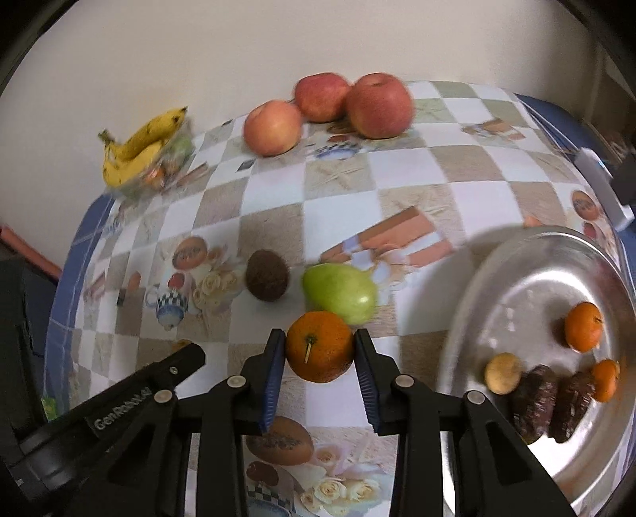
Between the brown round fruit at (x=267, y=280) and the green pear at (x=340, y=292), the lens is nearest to the green pear.
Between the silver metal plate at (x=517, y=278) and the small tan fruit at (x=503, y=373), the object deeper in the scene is the silver metal plate.
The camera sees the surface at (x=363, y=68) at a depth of 27.8 cm.
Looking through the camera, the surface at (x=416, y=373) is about 14.4 cm away.
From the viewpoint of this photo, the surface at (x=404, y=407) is 6.6 cm away.
